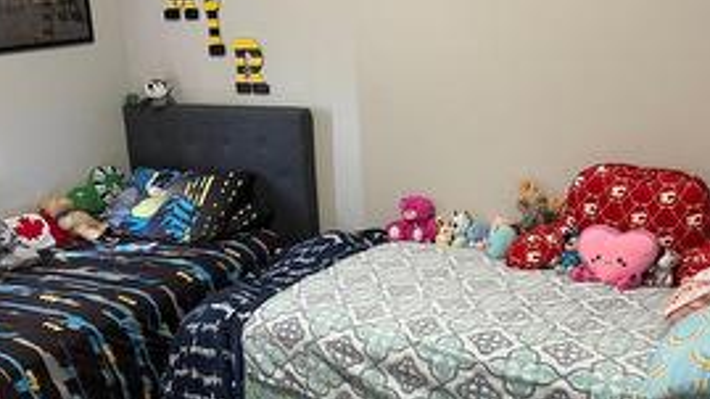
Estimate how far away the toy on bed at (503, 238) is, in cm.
323.4
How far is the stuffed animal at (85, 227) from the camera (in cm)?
385.1
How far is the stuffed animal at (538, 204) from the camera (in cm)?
325.8
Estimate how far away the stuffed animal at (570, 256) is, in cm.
304.2
